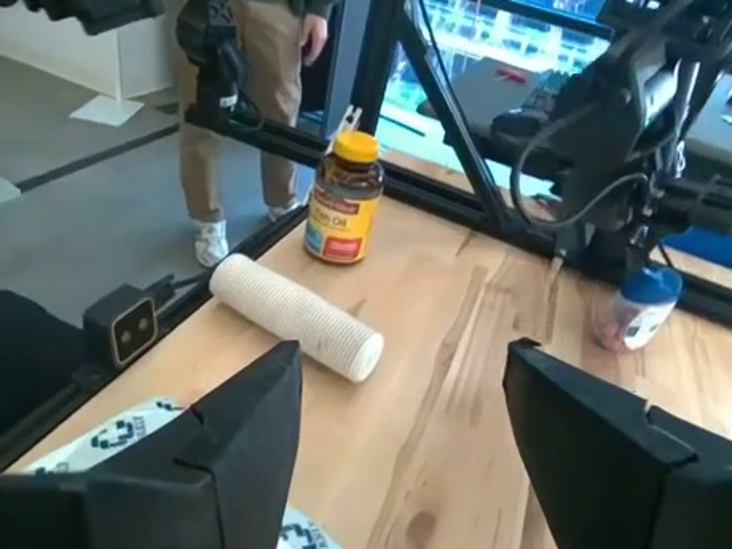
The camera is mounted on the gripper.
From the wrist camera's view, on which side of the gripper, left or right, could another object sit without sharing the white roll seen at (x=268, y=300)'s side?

Right

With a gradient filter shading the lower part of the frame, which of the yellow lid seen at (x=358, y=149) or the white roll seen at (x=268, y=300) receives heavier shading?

The white roll

